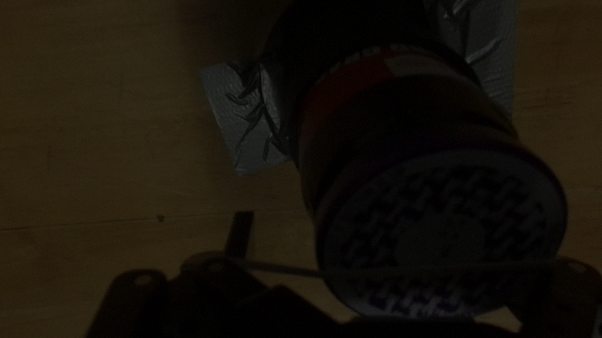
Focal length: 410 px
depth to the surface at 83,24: 8.1 inches.
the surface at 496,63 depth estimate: 8.9 inches.
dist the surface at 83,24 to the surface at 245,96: 3.5 inches.
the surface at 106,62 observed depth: 8.5 inches.
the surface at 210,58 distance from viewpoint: 8.6 inches.
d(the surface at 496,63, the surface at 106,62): 8.3 inches.
